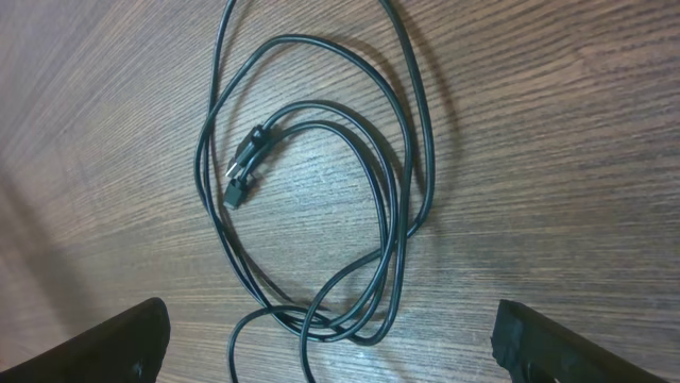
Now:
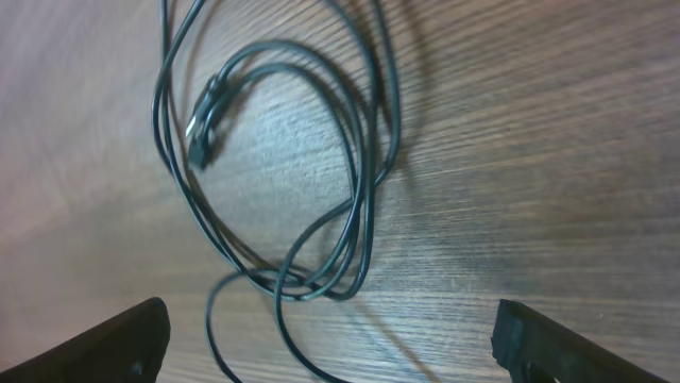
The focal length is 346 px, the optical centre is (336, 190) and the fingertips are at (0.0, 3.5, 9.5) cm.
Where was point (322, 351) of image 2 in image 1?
out of view
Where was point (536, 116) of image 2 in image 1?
[558, 192]
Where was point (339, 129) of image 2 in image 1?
[372, 185]
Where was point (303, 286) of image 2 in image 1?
[328, 328]
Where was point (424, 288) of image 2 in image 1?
[445, 339]
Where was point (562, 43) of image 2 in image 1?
[584, 132]
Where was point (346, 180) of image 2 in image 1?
[377, 231]
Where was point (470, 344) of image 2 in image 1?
out of view
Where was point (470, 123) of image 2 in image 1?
[496, 192]
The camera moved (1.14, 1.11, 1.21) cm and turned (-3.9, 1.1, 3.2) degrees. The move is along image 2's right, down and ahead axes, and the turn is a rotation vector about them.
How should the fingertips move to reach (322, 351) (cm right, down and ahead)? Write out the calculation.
In image 1: out of view, so can't triangulate
Estimated depth ~ 17.6 cm
Right of the camera = (x - centre x) * depth / focal length = (322 - 336) * 17.6 / 346 = -0.7 cm
Down from the camera = (y - centre y) * depth / focal length = (351 - 190) * 17.6 / 346 = 8.2 cm
Offset = (right, down, depth) - fingertips = (-0.7, 8.2, 17.6) - (0.0, 3.5, 9.5) = (-0.7, 4.7, 8.1) cm
Would the fingertips close on that exact spot? no
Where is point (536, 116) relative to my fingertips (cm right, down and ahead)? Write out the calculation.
In image 1: (558, 192)
Lens distortion: small
Without the rotation = (558, 192) rotated by (3.9, -1.1, -3.2) degrees = (549, 156)
Parallax in y = 156 - 116 = 40 px
Pixels from centre = 156 - 190 = -34 px
Depth = (focal length * move down - pixels from centre * move ahead) / parallax = (346 * 1.11 - (-34) * 1.21) / 40 = (384.06 - (-41.14)) / 40 = 425.2 / 40 = 10.6 cm
Right of the camera = (x - centre x) * depth / focal length = (536 - 336) * 10.6 / 346 = 6.1 cm
Down from the camera = (y - centre y) * depth / focal length = (116 - 190) * 10.6 / 346 = -2.3 cm
Offset = (right, down, depth) - fingertips = (6.1, -2.3, 10.6) - (0.0, 3.5, 9.5) = (6.1, -5.8, 1.1) cm
Would the fingertips close on that exact spot? no
